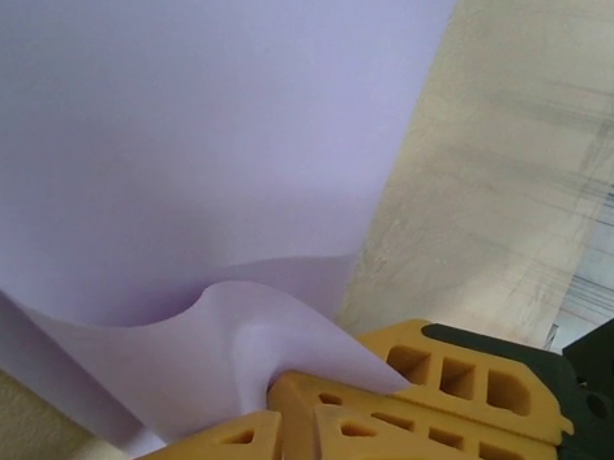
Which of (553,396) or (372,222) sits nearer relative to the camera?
(553,396)

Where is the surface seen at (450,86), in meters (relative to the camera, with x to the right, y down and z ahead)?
(0.041, -0.041, 0.147)

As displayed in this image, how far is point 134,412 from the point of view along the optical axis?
0.278 feet

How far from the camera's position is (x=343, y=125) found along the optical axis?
11.2 centimetres

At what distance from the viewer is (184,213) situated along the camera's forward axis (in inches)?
3.33

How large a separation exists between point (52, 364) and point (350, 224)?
0.08 m

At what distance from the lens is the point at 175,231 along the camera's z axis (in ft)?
0.28

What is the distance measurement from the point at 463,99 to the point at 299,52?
0.08 meters

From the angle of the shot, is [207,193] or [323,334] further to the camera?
[323,334]

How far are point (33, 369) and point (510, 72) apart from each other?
17.3 centimetres

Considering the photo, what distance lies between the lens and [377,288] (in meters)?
0.16

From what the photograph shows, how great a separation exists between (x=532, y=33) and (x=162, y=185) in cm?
16.0

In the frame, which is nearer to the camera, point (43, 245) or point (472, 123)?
point (43, 245)

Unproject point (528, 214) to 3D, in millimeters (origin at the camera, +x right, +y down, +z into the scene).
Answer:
(122, -9, 284)

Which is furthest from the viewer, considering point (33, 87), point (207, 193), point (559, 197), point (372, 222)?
point (559, 197)

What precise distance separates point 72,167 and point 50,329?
0.02 metres

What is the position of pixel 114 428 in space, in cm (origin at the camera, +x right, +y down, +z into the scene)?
(-3.5, 3.6, 8.9)

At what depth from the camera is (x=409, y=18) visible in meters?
0.12

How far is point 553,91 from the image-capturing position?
231 millimetres

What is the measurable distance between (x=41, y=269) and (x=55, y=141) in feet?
0.06

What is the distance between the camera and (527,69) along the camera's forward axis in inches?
7.61

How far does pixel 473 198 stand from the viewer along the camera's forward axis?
200mm

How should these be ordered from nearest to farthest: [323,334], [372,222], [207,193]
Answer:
1. [207,193]
2. [323,334]
3. [372,222]
